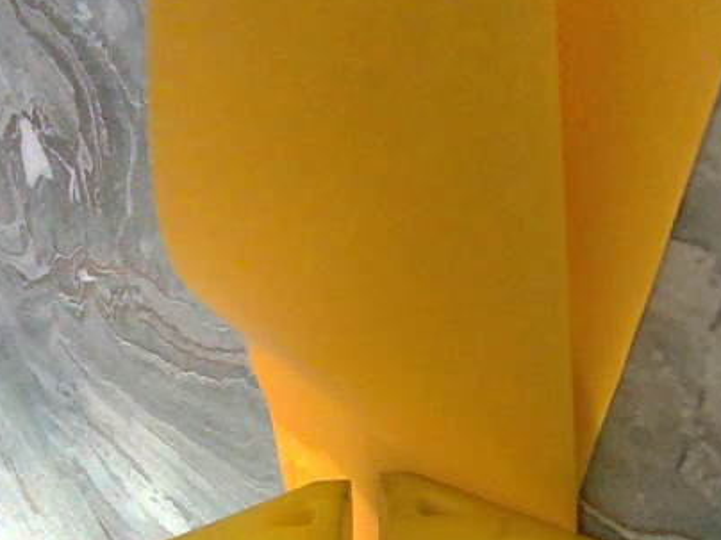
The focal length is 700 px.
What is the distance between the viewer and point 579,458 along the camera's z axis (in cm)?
7.2

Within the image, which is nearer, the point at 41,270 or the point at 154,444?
the point at 154,444

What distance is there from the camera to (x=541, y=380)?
72 millimetres

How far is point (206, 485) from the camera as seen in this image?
14.7 centimetres

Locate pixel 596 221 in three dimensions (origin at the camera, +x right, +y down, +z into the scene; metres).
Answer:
(0.022, -0.004, 0.064)

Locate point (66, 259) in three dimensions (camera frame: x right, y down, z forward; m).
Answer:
(-0.075, -0.003, 0.178)

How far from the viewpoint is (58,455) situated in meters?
0.233

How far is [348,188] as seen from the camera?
0.087 metres

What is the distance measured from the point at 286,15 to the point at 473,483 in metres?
0.063

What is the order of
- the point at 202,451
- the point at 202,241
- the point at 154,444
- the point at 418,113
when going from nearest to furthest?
the point at 418,113 → the point at 202,241 → the point at 202,451 → the point at 154,444

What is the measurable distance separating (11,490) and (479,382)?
0.300 meters

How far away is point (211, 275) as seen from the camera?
0.118 meters

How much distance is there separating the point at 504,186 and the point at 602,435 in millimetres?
27

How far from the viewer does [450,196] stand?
7.5 cm

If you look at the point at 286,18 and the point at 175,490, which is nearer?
the point at 286,18

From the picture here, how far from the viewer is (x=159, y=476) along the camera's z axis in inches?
6.50

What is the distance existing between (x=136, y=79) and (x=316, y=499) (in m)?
0.083

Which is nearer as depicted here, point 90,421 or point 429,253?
point 429,253

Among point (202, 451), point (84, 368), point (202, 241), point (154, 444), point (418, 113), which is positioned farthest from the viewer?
point (84, 368)

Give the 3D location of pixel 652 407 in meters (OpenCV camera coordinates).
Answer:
(0.027, 0.013, 0.065)

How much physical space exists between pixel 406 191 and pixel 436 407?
0.086 ft

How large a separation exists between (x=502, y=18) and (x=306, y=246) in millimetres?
43

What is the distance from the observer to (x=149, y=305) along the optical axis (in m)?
0.146
